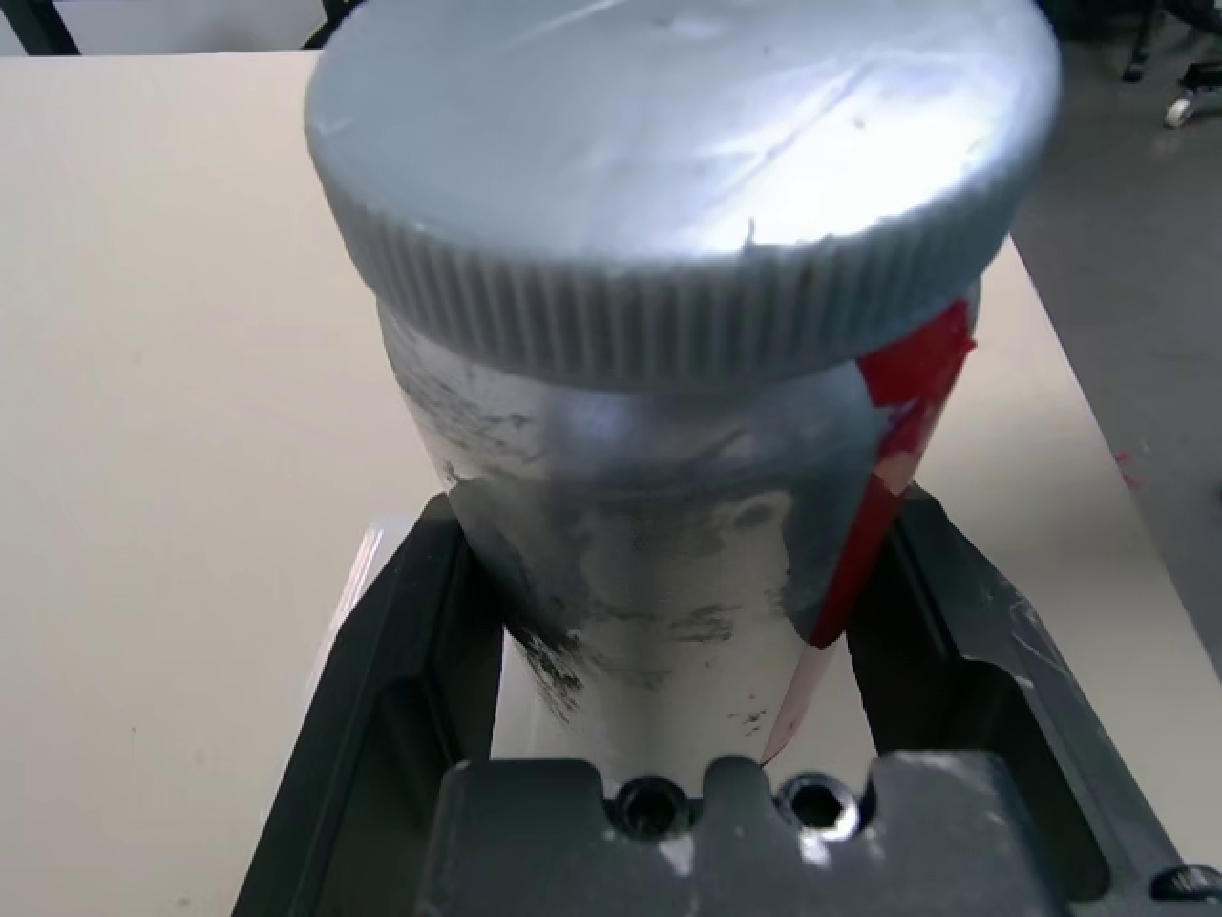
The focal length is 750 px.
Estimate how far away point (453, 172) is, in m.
0.052
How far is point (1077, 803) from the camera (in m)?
0.063
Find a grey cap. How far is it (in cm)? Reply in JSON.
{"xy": [604, 191], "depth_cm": 5.0}
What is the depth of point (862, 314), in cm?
5.2
